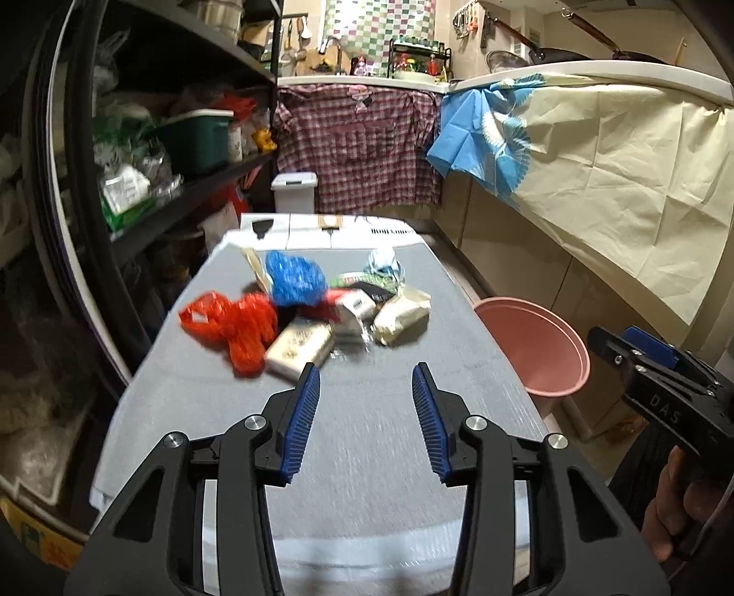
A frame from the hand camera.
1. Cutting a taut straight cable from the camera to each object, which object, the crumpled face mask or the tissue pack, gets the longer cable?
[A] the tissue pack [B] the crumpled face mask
[B] the crumpled face mask
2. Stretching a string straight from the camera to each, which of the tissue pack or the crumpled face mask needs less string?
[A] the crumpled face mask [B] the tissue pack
[B] the tissue pack
